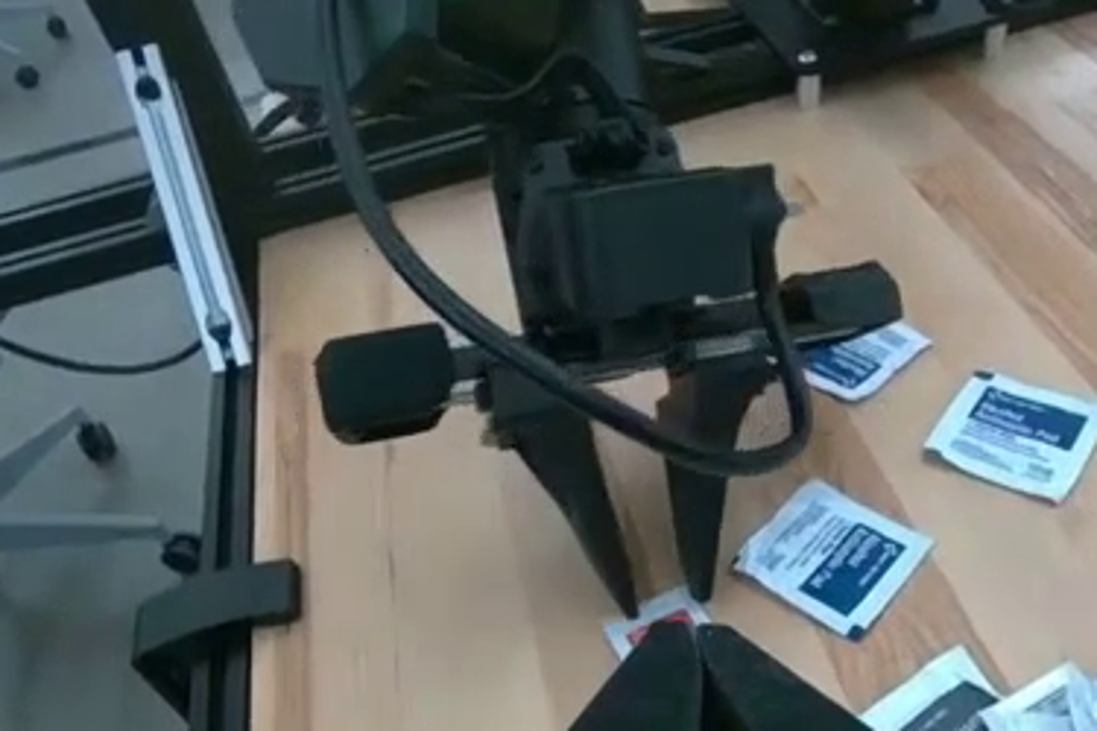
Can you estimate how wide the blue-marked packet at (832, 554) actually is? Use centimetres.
Approx. 4.8 cm

